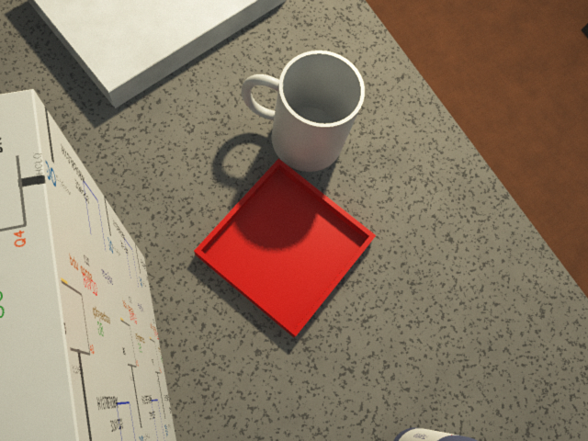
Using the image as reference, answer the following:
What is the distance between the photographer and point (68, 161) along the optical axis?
11.04 inches

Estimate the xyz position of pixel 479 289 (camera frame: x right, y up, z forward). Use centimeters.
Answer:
(18.8, -7.1, 56.4)

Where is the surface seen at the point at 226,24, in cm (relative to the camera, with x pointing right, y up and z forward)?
(-7.3, 21.2, 59.7)

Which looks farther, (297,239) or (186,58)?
(186,58)

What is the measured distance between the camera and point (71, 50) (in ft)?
1.90

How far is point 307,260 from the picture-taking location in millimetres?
551

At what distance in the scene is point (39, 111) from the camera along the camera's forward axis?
0.790ft

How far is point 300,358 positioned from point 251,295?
0.251 ft

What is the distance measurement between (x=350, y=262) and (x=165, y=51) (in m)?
0.29

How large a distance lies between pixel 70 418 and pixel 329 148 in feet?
1.24

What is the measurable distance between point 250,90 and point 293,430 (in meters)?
0.32

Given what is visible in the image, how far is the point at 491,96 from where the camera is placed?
5.478ft

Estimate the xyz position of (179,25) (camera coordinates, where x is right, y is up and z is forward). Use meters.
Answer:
(-0.120, 0.205, 0.580)

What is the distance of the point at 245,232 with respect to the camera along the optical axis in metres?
0.55

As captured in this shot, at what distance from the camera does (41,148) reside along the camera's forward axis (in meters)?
0.23

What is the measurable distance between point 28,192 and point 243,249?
33.0cm

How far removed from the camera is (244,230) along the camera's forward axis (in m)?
0.55

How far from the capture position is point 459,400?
529 millimetres

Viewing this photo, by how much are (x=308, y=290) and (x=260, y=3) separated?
1.049 ft

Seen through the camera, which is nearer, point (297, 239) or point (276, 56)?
point (297, 239)
